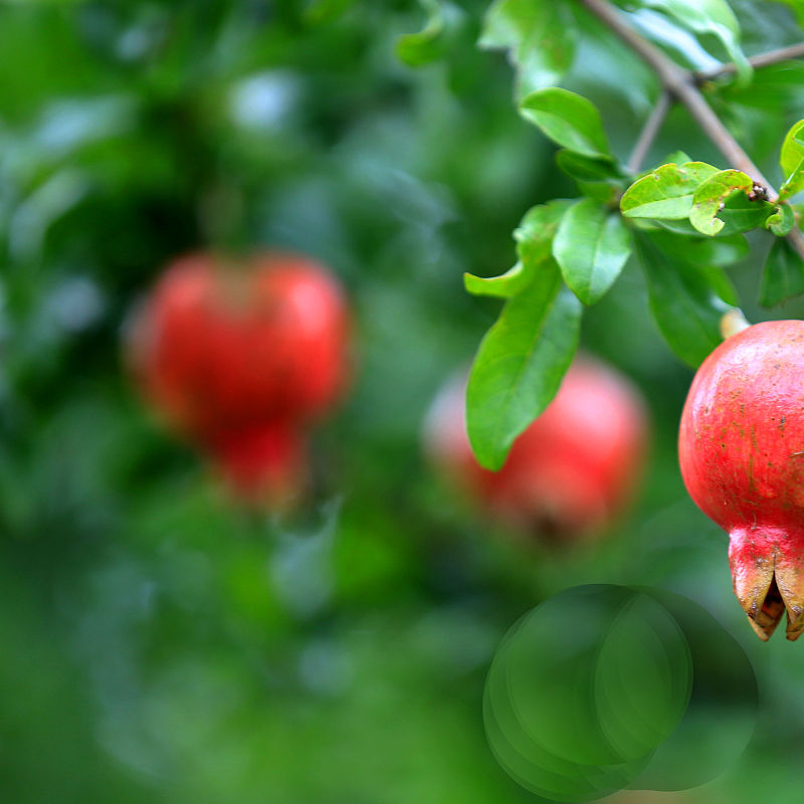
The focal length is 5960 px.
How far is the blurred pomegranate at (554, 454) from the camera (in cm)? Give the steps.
Endpoints: (422, 441), (648, 441)
Real size ≈ 10.2 cm
Apparent size = 648 - 422 = 226 px
Depth = focal length · real size / apparent size = 5960 · 10.2 / 226 = 269.0 cm
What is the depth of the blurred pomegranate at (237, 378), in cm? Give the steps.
Endpoints: (256, 255), (258, 504)
Real size ≈ 9.9 cm
Apparent size = √((258 - 256)² + (504 - 255)²) = 249 px
Depth = focal length · real size / apparent size = 5960 · 9.9 / 249 = 237.0 cm
